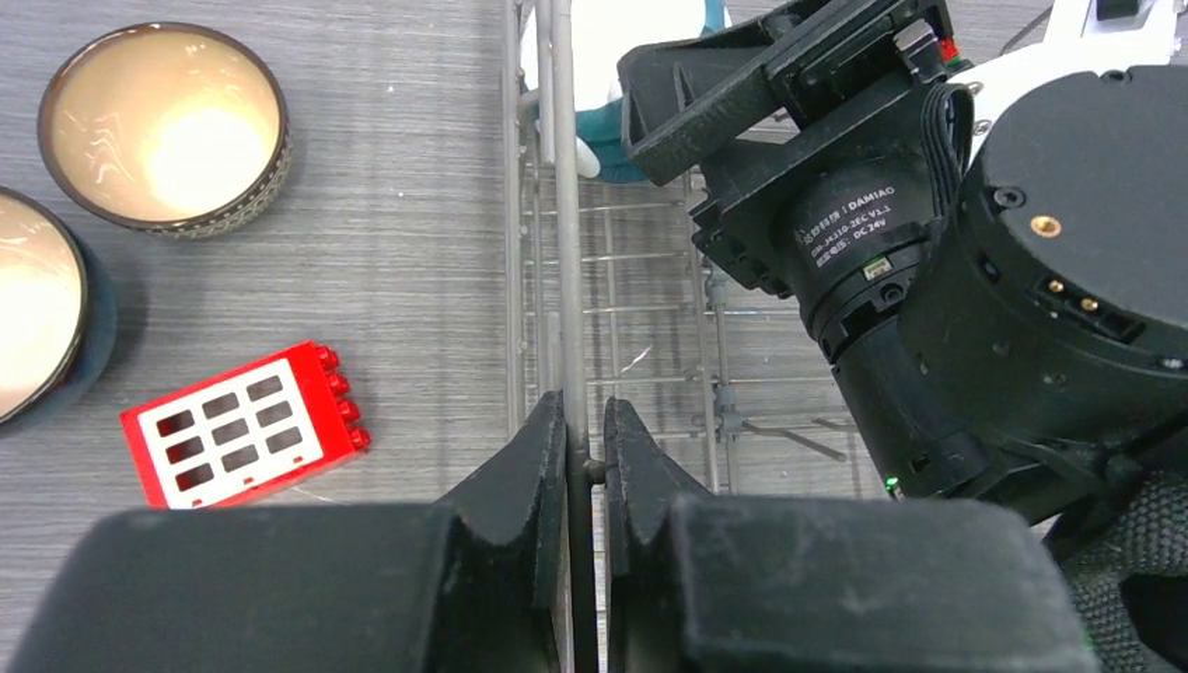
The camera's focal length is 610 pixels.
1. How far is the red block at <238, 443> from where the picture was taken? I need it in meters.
0.296
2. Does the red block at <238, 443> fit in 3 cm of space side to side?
No
